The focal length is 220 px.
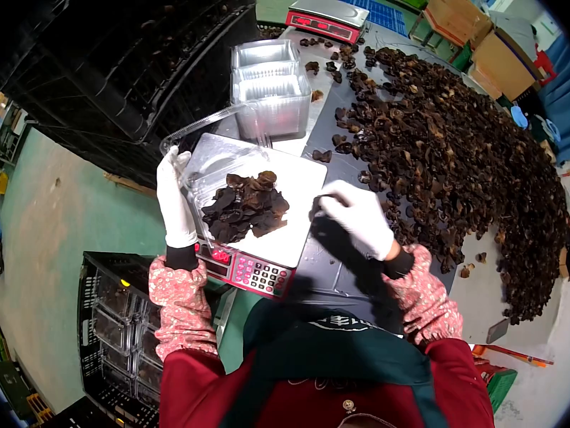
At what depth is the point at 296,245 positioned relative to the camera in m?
0.418

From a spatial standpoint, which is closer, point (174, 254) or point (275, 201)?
point (174, 254)

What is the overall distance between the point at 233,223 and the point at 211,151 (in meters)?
0.179

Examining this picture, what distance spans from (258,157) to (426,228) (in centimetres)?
46.6

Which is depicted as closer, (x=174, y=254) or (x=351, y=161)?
(x=174, y=254)

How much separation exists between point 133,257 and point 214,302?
33.7cm

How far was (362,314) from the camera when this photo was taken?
0.475 meters

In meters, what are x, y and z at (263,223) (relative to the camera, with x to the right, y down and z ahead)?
(-0.037, 0.016, 0.383)

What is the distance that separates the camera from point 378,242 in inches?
11.71

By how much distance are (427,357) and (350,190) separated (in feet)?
0.880

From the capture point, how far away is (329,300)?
494 millimetres

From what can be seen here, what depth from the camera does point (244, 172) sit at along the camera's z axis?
1.442ft

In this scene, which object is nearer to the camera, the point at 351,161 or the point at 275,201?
the point at 275,201

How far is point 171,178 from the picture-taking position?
284 mm

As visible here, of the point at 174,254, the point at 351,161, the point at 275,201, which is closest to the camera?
the point at 174,254

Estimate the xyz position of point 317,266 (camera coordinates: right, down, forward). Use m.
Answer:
(0.079, 0.127, 0.510)

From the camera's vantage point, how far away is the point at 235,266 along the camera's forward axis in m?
0.451

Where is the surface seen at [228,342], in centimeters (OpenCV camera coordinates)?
(-36.2, 80.7, 116.7)

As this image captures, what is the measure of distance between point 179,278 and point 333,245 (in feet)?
1.170

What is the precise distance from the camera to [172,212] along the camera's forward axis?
29.3cm

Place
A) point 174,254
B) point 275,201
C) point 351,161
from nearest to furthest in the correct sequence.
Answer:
point 174,254, point 275,201, point 351,161

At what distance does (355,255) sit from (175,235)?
1.338 ft

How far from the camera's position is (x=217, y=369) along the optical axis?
0.259 meters
